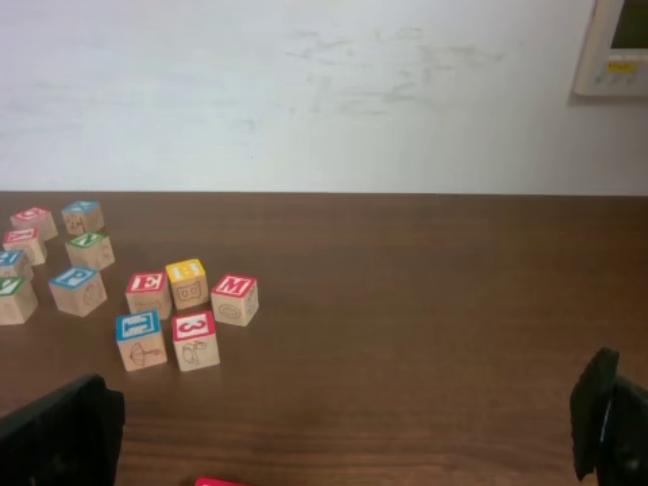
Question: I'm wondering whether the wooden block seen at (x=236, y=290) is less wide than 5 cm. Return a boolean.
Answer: true

